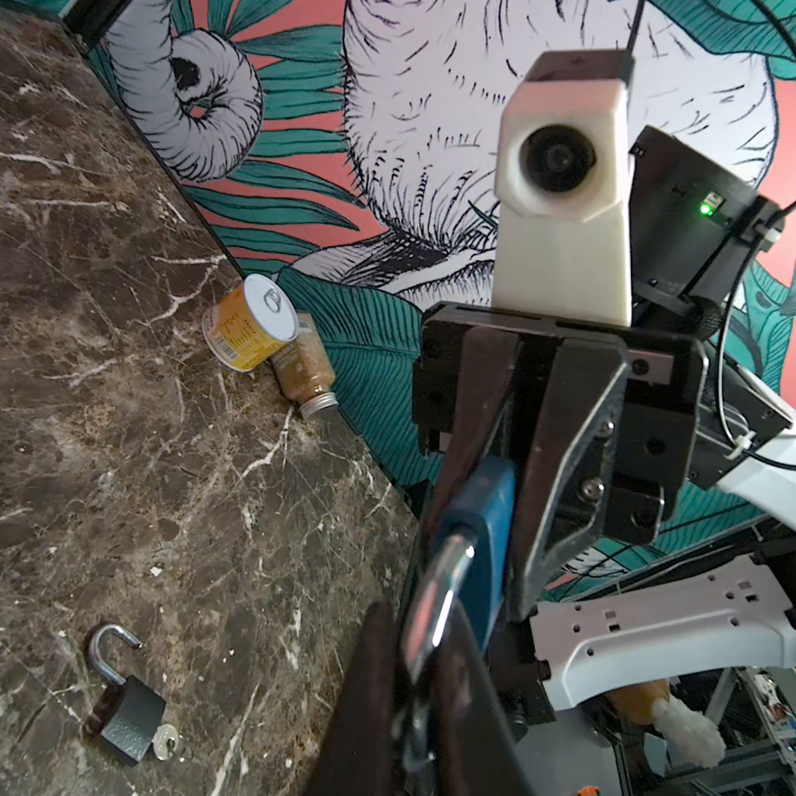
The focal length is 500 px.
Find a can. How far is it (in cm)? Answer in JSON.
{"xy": [251, 322], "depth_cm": 49.0}
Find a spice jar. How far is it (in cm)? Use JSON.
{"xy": [301, 363], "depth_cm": 55.6}
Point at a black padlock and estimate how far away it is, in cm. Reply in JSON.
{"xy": [137, 711], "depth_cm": 28.7}
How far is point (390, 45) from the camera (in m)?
0.593
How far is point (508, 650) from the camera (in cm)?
41.5
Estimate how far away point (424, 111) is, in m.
0.607
